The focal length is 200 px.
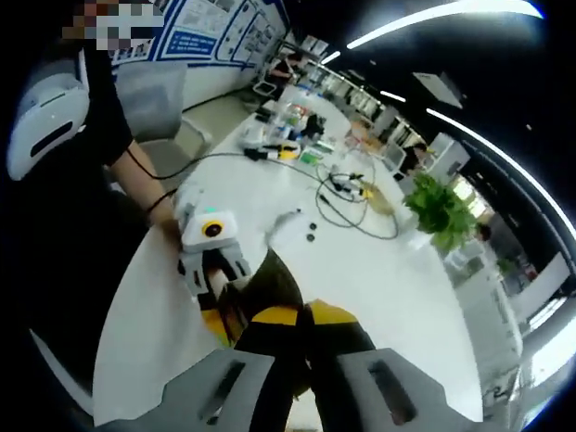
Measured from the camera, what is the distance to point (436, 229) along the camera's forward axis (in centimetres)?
59.5

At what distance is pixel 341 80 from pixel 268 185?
20.237ft

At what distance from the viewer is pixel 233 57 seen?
9.210 feet

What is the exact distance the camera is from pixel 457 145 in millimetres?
3531

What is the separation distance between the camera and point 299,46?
4.232 m

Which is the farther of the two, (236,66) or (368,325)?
(236,66)

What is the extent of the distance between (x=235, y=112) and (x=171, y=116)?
2.656 meters

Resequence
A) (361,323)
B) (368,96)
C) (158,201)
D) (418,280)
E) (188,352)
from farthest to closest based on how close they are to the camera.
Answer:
(368,96) > (418,280) > (361,323) > (158,201) > (188,352)

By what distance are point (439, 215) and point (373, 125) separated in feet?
19.485

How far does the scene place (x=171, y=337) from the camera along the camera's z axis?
0.213 m

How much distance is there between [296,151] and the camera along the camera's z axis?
69.7 centimetres

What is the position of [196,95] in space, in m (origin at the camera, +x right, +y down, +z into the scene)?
(-1.544, -1.951, 2.540)

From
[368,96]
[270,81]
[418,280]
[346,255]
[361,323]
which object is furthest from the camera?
[368,96]

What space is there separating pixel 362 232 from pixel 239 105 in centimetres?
407.5

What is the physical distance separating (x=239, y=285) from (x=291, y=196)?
449mm

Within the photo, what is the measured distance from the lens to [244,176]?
0.562 m

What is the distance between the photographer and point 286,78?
312.0cm

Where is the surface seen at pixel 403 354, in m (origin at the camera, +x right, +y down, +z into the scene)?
(0.283, 0.356, 0.343)

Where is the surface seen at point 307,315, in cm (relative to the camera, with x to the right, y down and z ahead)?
(1.0, 5.6, 9.9)

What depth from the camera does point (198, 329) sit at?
9.64 inches

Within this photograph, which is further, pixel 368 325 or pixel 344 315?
pixel 368 325

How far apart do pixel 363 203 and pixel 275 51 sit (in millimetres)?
6294
